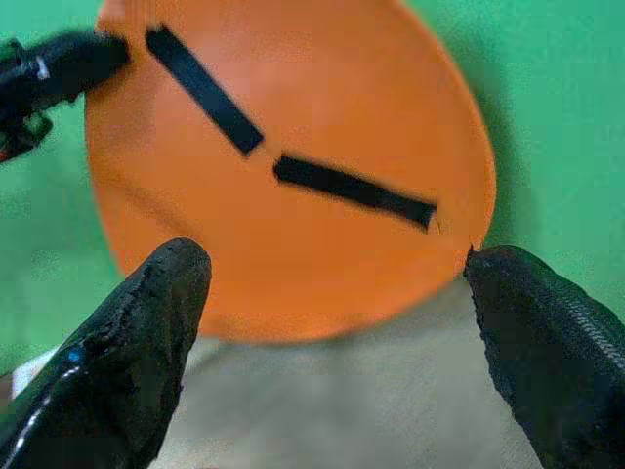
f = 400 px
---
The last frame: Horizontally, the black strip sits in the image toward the left.
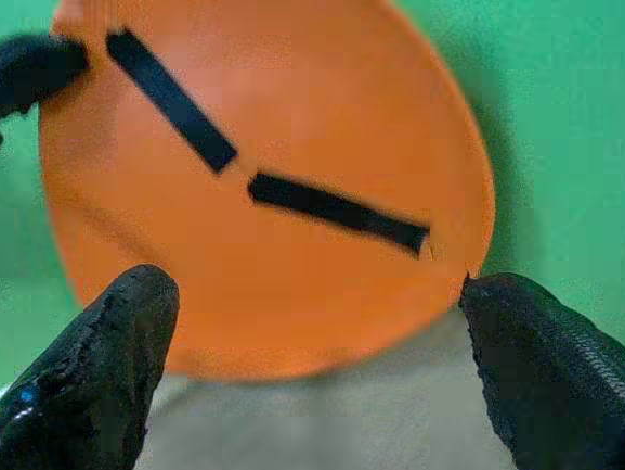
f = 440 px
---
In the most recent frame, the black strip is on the left.
